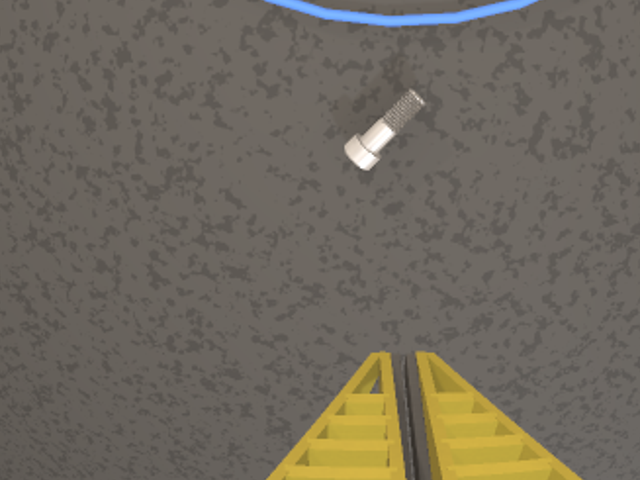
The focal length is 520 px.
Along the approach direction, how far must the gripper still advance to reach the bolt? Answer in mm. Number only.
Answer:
101
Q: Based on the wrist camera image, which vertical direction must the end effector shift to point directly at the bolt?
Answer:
up
